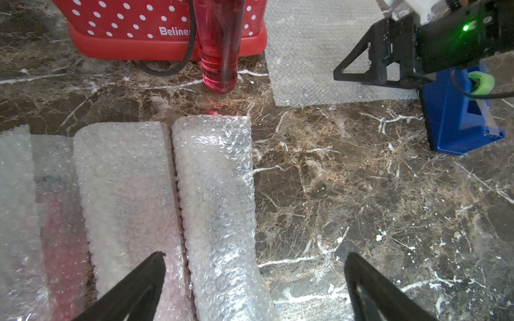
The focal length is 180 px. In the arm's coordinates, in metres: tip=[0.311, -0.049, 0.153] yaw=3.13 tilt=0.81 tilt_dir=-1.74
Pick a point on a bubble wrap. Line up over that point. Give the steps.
Bubble wrap: pixel (211, 139)
Where the gripper would land: (240, 244)
Error right in the picture ≈ -0.034 m
Error up in the picture ≈ 0.102 m
Picture right, in the arm's axes = (cos(yaw), sin(yaw)) = (cos(3.13), sin(3.13)) = (-1.000, 0.012)
Picture up, in the arm's axes = (-sin(yaw), cos(yaw)) = (-0.012, -1.000)
Move = error right · picture right + error up · picture up = -0.034 · (-1.000, 0.012) + 0.102 · (-0.012, -1.000) = (0.033, -0.102) m
Target = tip + move = (0.311, -0.049) + (0.033, -0.102) = (0.344, -0.151) m
Distance to move = √(0.033² + (-0.102)²) = 0.107 m
Lined up before moving (within 0.02 m)? 0.107 ≥ 0.02, so no
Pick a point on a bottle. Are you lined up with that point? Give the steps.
Bottle: pixel (218, 15)
Where the gripper would land: (240, 244)
Error right in the picture ≈ -0.031 m
Error up in the picture ≈ 0.200 m
Picture right, in the arm's axes = (cos(yaw), sin(yaw)) = (cos(3.13), sin(3.13)) = (-1.000, 0.012)
Picture up, in the arm's axes = (-sin(yaw), cos(yaw)) = (-0.012, -1.000)
Move = error right · picture right + error up · picture up = -0.031 · (-1.000, 0.012) + 0.200 · (-0.012, -1.000) = (0.029, -0.200) m
Target = tip + move = (0.311, -0.049) + (0.029, -0.200) = (0.340, -0.249) m
Distance to move = √(0.029² + (-0.200)²) = 0.202 m
Lined up (within 0.02 m)? 0.202 ≥ 0.02, so no
